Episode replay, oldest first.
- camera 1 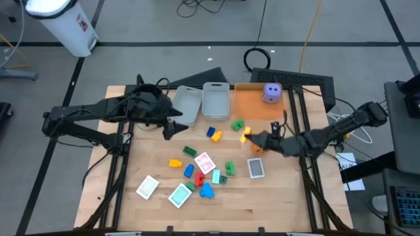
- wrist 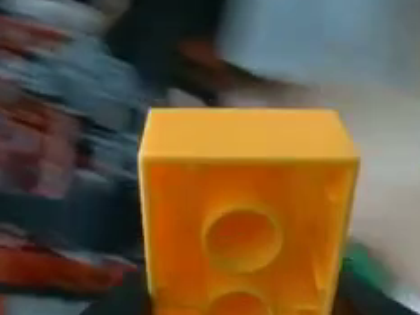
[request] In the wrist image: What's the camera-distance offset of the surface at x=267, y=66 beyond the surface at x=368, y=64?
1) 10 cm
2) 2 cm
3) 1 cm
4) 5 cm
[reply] 1)
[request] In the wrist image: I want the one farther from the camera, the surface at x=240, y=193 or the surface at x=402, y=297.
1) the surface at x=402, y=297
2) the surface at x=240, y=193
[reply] 1)
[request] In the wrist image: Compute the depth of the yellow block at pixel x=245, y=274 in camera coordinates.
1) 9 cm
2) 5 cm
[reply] 1)
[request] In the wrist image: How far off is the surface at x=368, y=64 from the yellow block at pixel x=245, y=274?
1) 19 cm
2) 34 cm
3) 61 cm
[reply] 2)
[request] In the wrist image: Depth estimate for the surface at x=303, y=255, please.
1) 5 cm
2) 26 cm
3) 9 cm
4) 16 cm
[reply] 3)
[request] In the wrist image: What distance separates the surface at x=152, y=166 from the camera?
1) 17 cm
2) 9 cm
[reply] 2)
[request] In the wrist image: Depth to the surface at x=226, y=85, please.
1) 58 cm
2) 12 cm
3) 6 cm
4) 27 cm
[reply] 1)
